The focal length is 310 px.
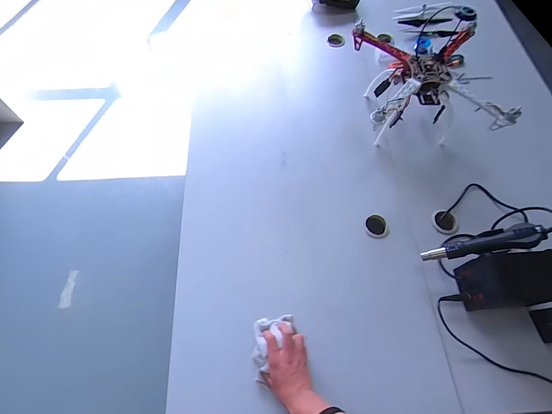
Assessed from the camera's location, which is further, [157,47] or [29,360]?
[157,47]

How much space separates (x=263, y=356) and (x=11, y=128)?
2.08 metres

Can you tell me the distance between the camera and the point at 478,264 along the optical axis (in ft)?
2.36

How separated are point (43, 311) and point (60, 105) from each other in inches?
49.51

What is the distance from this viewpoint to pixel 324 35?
113.7cm

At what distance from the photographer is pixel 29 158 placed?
5.611ft

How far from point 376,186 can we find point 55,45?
2.36 m

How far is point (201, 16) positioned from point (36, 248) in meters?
1.72

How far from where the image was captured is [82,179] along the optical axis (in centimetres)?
176.3

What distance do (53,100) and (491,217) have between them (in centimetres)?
232.3

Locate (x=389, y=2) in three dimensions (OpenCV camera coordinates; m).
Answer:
(0.461, -0.836, 1.265)

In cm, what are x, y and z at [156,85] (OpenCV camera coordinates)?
(-84.0, -85.6, 219.0)

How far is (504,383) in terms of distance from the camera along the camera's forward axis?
629mm

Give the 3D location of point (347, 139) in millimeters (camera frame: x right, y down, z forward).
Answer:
(215, -203, 935)

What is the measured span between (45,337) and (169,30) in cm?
217.3

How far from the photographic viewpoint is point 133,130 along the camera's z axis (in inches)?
76.63

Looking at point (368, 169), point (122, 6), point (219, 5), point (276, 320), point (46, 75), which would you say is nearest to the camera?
point (276, 320)

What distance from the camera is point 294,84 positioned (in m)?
1.04

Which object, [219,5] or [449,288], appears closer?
[449,288]

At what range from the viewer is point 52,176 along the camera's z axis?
1.69m

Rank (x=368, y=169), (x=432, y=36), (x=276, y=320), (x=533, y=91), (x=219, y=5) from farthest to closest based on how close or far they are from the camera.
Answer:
(x=219, y=5)
(x=432, y=36)
(x=533, y=91)
(x=368, y=169)
(x=276, y=320)

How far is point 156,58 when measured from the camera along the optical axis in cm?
226.4
